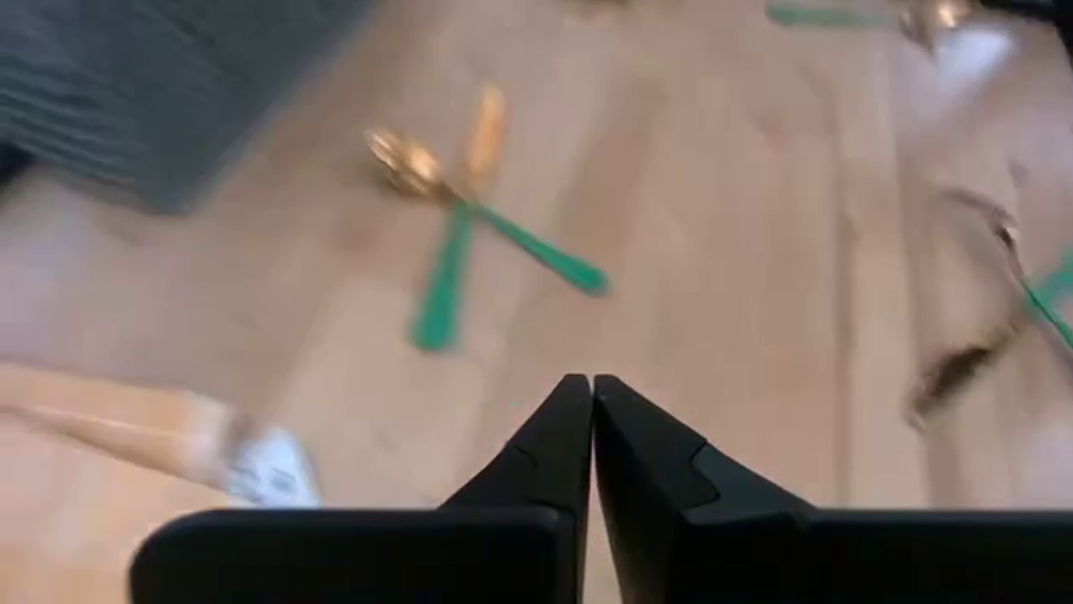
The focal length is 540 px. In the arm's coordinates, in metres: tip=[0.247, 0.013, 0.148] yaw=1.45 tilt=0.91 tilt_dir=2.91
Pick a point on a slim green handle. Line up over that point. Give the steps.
Slim green handle: pixel (567, 265)
Going straight down, the gripper lands at: (516, 536)
Error right in the picture ~ 0.028 m
Error up in the picture ~ 0.154 m
Picture right, in the arm's axes = (cos(yaw), sin(yaw)) = (cos(1.45), sin(1.45)) = (0.121, 0.993)
Picture up, in the arm's axes = (-sin(yaw), cos(yaw)) = (-0.993, 0.121)
Move = error right * picture right + error up * picture up = 0.028 * (0.121, 0.993) + 0.154 * (-0.993, 0.121) = (-0.150, 0.046) m
Goal = tip + move = (0.247, 0.013) + (-0.150, 0.046) = (0.097, 0.059) m
Distance to move = sqrt((-0.150)**2 + 0.046**2) = 0.157 m
Lined up to begin with (within 0.02 m)? 0.157 >= 0.02, so no
